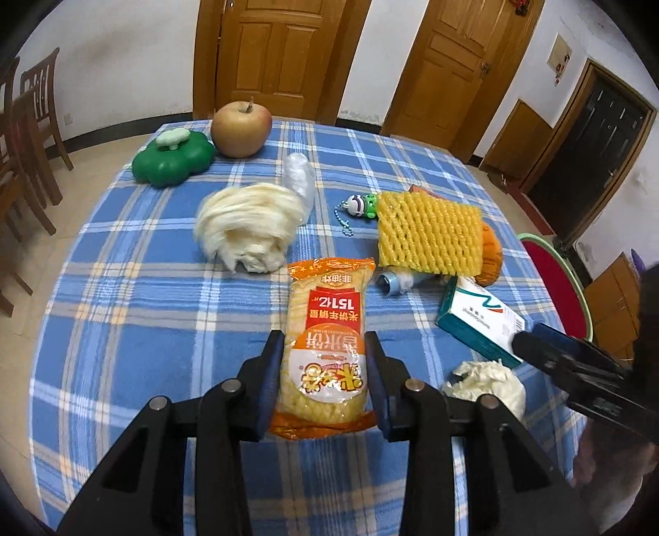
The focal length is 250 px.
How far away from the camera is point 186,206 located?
197 millimetres

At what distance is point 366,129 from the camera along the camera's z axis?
1.641 meters

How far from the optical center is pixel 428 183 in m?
0.316

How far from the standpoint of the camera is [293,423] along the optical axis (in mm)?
91

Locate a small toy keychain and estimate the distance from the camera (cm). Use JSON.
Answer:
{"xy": [363, 204], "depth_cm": 22.2}

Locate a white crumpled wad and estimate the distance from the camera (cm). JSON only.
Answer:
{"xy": [247, 226], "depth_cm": 14.0}

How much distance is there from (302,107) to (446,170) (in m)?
1.660

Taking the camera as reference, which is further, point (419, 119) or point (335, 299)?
point (419, 119)

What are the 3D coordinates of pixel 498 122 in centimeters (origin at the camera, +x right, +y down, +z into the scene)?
(156.0, -135.8, 158.8)

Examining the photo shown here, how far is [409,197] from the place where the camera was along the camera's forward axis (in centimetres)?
17.5

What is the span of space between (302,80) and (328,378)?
1941 mm

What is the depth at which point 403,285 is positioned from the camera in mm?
177

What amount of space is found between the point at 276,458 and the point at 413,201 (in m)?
0.188

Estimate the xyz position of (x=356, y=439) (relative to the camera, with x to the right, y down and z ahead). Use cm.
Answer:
(1.7, 9.4, 12.0)

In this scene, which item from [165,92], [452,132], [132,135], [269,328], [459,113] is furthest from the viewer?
[452,132]

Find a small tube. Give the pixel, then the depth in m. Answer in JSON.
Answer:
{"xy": [396, 282], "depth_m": 0.176}

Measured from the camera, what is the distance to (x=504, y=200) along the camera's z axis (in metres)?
1.779

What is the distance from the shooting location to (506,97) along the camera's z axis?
4.466 ft

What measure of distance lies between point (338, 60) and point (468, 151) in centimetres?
142.7

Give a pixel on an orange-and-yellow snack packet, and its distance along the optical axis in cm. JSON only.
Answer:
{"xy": [325, 313], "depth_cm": 11.8}

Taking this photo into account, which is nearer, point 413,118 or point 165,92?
point 165,92

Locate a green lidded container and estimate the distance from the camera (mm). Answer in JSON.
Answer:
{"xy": [173, 158], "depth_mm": 198}

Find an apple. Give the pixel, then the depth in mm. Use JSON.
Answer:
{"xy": [241, 128], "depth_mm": 219}
